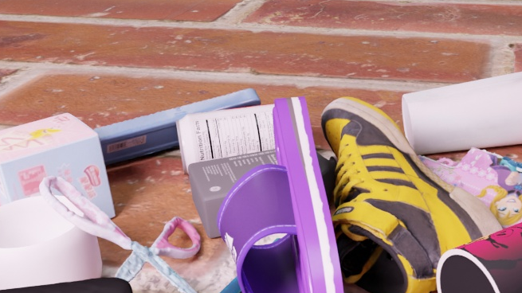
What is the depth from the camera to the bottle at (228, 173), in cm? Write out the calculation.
Edge pixels: (192, 200), (334, 173)
Real span across the view ≈ 14.7 cm
Apparent span = √((334 - 192)² + (200 - 173)²) = 145 px
Focal length ≈ 730 px
Distance = focal length · real span / apparent span = 730 · 14.7 / 145 = 74.0 cm
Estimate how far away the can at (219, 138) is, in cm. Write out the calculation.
Edge pixels: (178, 144), (273, 130)
Real span across the view ≈ 10.6 cm
Apparent span = √((273 - 178)² + (144 - 130)²) = 96 px
Distance = focal length · real span / apparent span = 730 · 10.6 / 96 = 80.6 cm
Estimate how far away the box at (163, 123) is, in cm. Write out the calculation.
Edge pixels: (101, 145), (260, 103)
Real span across the view ≈ 19.4 cm
Apparent span = √((260 - 101)² + (145 - 103)²) = 164 px
Distance = focal length · real span / apparent span = 730 · 19.4 / 164 = 86.4 cm
